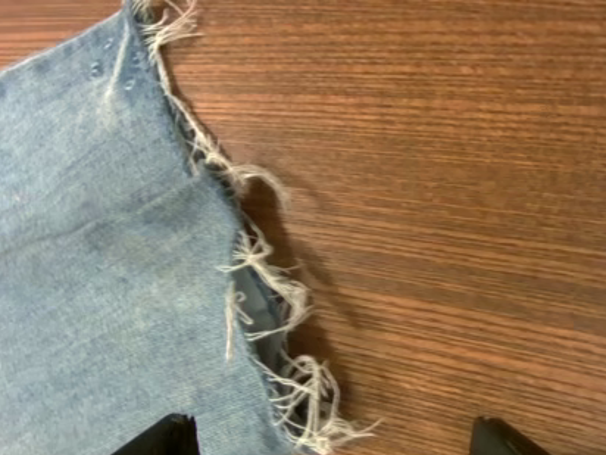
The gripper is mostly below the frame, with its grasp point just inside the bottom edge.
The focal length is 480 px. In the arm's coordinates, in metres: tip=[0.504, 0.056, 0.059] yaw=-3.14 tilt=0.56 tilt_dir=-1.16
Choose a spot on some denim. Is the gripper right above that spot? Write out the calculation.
Denim: pixel (55, 228)
Spot straight below the gripper: (383, 384)
Gap right in the picture ≈ -0.141 m
Gap up in the picture ≈ 0.057 m
Picture right, in the arm's axes = (cos(yaw), sin(yaw)) = (cos(-3.14), sin(-3.14)) = (-1.000, -0.002)
Picture up, in the arm's axes = (-sin(yaw), cos(yaw)) = (0.002, -1.000)
Move = gap right * picture right + gap up * picture up = -0.141 * (-1.000, -0.002) + 0.057 * (0.002, -1.000) = (0.141, -0.057) m
New position = tip + move = (0.504, 0.056) + (0.141, -0.057) = (0.645, -0.001) m
Distance to move = sqrt(0.141^2 + (-0.057)^2) = 0.152 m
Lined up (within 0.02 m)? 0.152 >= 0.02, so no
